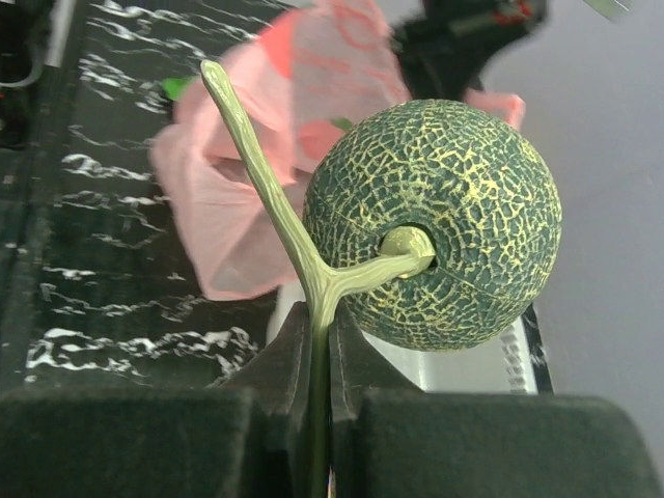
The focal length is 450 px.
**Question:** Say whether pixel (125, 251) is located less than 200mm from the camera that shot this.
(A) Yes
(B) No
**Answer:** (B)

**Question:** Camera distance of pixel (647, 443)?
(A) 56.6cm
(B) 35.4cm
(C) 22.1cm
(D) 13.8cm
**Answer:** (A)

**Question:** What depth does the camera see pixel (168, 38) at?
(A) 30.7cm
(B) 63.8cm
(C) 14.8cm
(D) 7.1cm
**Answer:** (B)

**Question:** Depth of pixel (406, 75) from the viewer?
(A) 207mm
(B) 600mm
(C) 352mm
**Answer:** (C)

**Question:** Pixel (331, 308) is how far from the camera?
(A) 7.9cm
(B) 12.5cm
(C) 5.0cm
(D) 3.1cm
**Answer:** (B)

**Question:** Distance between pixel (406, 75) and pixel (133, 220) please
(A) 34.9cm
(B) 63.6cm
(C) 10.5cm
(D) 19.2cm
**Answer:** (A)

